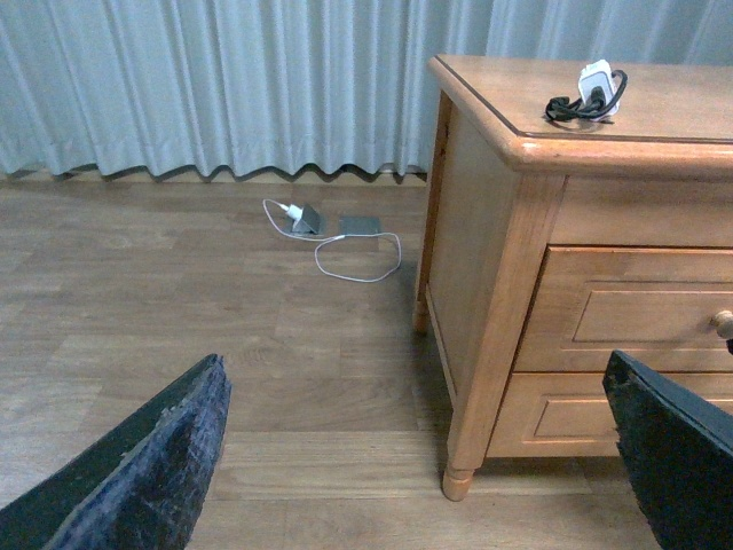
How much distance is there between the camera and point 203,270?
112.3 cm

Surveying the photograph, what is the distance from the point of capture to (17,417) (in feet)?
2.455

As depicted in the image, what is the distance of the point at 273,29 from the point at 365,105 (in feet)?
1.189

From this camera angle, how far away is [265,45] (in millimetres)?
1388

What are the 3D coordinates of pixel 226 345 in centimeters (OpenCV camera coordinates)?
(-28.0, 12.6, 91.0)

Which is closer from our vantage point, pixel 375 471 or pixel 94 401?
pixel 375 471

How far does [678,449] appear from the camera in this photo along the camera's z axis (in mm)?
78

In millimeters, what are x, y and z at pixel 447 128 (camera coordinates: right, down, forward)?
(118, -223, 665)

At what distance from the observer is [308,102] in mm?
1494

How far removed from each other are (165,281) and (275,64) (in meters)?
0.782

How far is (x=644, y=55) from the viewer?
4.566 ft

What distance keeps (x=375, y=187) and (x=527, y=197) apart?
1302 millimetres

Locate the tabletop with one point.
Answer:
[504, 97]

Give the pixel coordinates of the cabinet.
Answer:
(470, 264)

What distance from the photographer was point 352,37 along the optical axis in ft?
4.571

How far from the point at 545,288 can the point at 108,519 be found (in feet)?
1.323

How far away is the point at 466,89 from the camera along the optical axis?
0.468m

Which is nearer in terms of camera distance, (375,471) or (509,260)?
(509,260)

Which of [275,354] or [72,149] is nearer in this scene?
[275,354]
